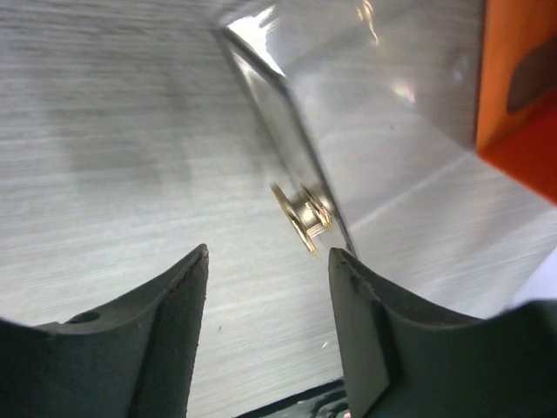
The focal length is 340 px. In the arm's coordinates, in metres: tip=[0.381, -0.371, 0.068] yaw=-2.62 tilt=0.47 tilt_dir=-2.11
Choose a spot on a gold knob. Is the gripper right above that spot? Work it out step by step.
Gold knob: at (314, 218)
Going straight down, the gripper lands at: (234, 193)
Gap right in the picture ≈ 0.027 m
Gap up in the picture ≈ 0.004 m
Picture right, in the arm's axes = (cos(yaw), sin(yaw)) = (cos(-2.62), sin(-2.62)) = (-0.867, -0.498)
Picture up, in the arm's axes = (-sin(yaw), cos(yaw)) = (0.498, -0.867)
Move = gap right × picture right + gap up × picture up = 0.027 × (-0.867, -0.498) + 0.004 × (0.498, -0.867) = (-0.021, -0.017) m
Target = tip + move = (0.381, -0.371) + (-0.021, -0.017) = (0.360, -0.388) m
Distance to move = √((-0.021)² + (-0.017)²) = 0.027 m
Lined up (within 0.02 m)? 0.027 ≥ 0.02, so no
